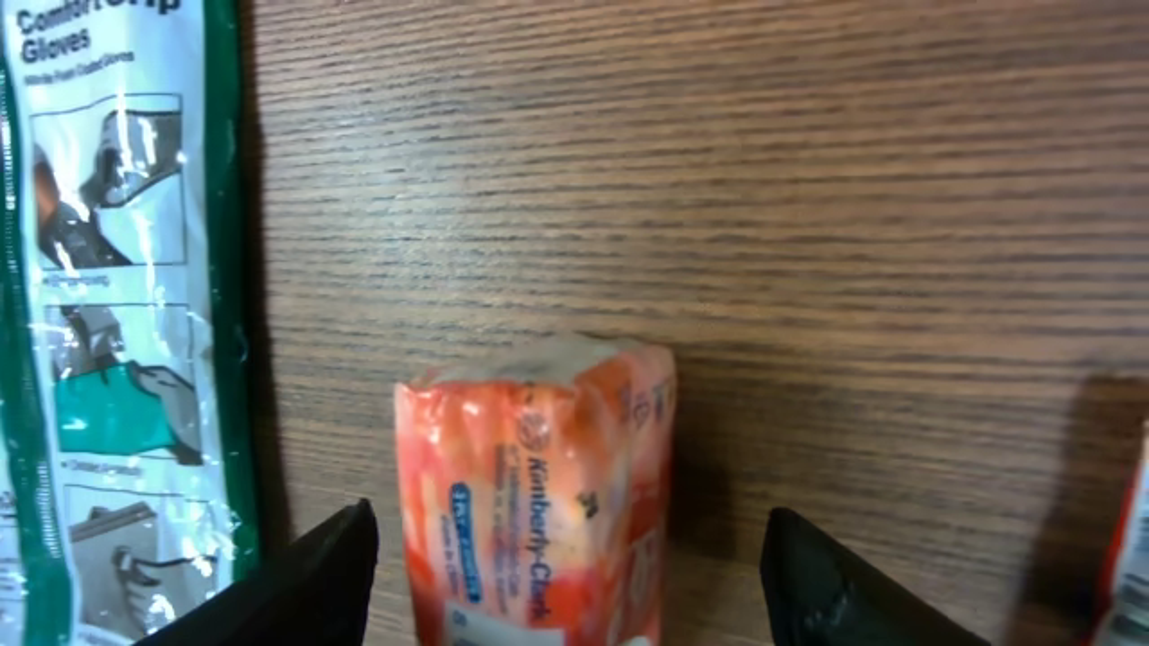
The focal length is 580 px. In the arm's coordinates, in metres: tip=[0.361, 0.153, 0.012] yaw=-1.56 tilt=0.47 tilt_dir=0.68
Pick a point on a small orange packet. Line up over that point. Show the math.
Small orange packet: at (532, 429)
Where the gripper would land: (567, 535)
Gap right in the picture ≈ 0.003 m
Gap up in the picture ≈ 0.023 m
Picture right, in the arm's axes = (cos(yaw), sin(yaw)) = (cos(-1.56), sin(-1.56)) = (0.011, -1.000)
Picture up, in the arm's axes = (-sin(yaw), cos(yaw)) = (1.000, 0.011)
Move = gap right × picture right + gap up × picture up = 0.003 × (0.011, -1.000) + 0.023 × (1.000, 0.011) = (0.023, -0.003) m
New position = tip + move = (0.361, 0.153) + (0.023, -0.003) = (0.384, 0.150) m
Length of the move = √(0.023² + (-0.003)²) = 0.023 m
Lined up to begin with (within 0.02 m)? 0.023 ≥ 0.02, so no
